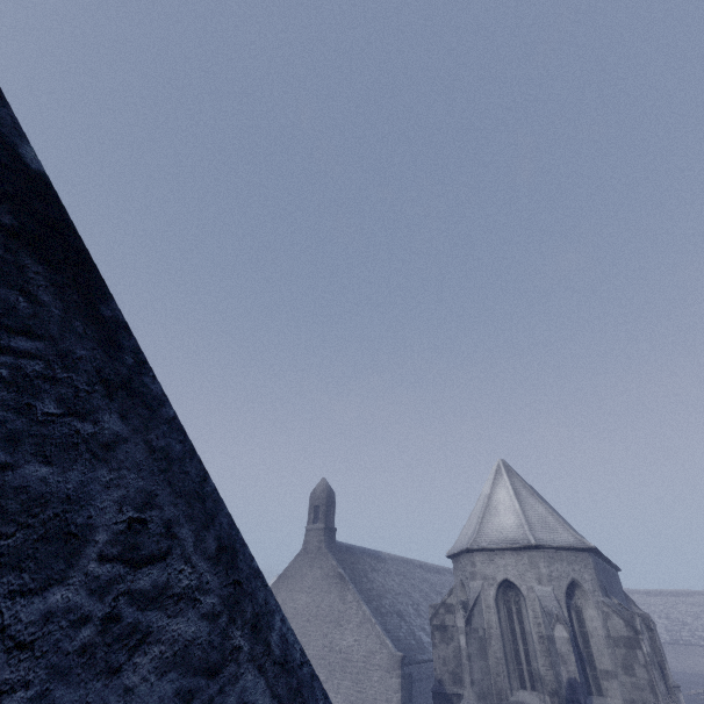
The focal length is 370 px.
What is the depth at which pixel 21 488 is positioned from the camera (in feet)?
4.39

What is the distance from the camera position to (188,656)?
62.1 inches

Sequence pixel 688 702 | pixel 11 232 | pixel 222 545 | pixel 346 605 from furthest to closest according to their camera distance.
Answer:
pixel 688 702 > pixel 346 605 > pixel 222 545 > pixel 11 232

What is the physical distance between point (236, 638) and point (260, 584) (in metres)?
0.28

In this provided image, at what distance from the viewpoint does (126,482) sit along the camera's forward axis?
1606mm

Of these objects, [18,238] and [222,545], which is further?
[222,545]

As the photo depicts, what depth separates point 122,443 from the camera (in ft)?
5.40

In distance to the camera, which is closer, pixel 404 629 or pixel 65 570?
pixel 65 570

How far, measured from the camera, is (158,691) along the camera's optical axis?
1.46 metres

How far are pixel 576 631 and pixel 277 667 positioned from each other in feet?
60.5

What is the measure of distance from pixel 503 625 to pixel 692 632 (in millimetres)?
57964

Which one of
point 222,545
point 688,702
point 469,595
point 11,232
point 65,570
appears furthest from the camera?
point 688,702

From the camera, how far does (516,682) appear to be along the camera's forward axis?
14.4 m

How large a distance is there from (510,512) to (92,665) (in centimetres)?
1950

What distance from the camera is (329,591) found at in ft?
77.2

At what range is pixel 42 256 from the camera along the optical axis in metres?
1.64

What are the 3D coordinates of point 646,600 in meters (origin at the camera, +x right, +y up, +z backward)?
(44.12, -37.17, -56.42)

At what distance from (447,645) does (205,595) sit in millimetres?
20394

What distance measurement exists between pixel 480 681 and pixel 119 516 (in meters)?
18.3

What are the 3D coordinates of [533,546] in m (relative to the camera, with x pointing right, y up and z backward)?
(7.58, -8.12, -15.65)

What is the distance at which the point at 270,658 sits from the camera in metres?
1.85

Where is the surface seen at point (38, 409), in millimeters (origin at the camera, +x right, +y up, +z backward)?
(-1227, -226, -1452)

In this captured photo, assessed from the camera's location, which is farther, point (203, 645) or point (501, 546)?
point (501, 546)
